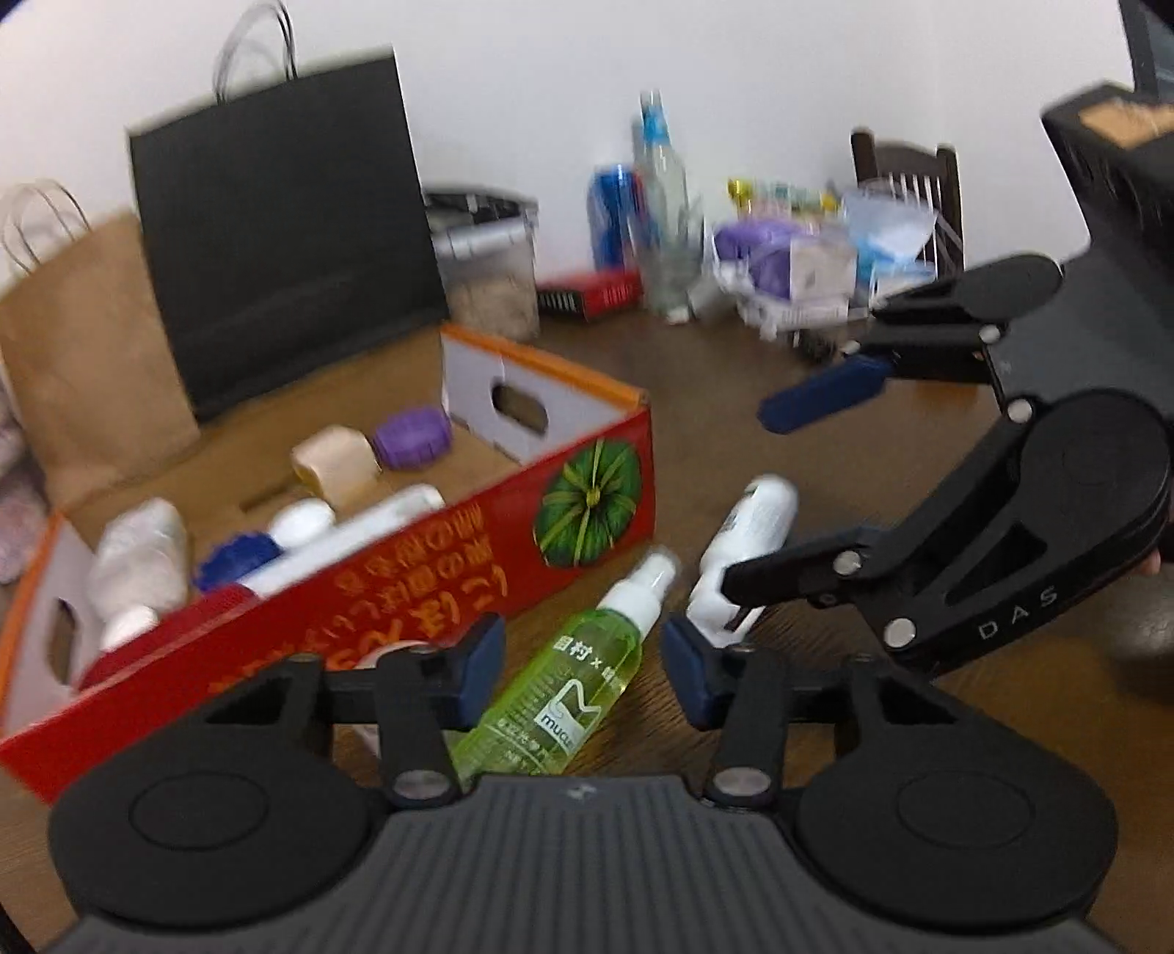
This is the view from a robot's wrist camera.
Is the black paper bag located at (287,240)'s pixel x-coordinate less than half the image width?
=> yes
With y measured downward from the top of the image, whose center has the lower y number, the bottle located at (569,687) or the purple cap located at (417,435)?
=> the purple cap
